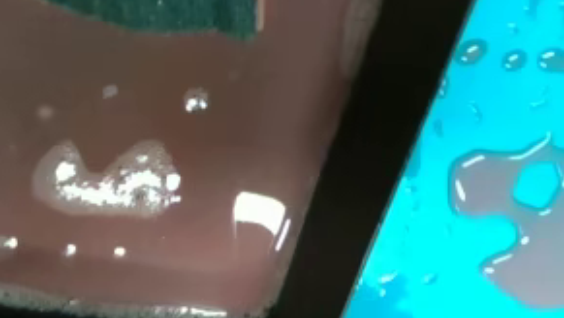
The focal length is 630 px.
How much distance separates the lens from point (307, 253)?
0.190 m

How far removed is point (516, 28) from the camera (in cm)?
16.8

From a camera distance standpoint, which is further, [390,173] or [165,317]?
[165,317]

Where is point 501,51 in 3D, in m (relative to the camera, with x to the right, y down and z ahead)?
(0.061, -0.030, 0.171)

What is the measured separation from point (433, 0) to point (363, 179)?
0.048m

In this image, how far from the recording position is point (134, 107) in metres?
0.171

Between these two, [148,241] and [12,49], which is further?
[148,241]

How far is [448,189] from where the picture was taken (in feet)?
0.638

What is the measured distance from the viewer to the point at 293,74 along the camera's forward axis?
17.0cm

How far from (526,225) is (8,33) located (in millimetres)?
163

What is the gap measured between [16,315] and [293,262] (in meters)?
0.087

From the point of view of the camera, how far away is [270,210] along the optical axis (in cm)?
19.1

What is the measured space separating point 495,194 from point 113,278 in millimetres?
124

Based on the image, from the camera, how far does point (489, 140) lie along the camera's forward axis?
0.186 meters

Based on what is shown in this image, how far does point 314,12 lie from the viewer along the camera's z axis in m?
0.161

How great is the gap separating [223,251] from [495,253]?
0.091 metres

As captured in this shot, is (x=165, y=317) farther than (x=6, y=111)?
Yes

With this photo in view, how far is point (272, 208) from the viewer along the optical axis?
0.626ft

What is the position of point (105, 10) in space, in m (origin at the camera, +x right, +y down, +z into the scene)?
(-0.035, -0.029, 0.129)

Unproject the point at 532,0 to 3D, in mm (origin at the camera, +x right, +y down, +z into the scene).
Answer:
(67, -42, 165)
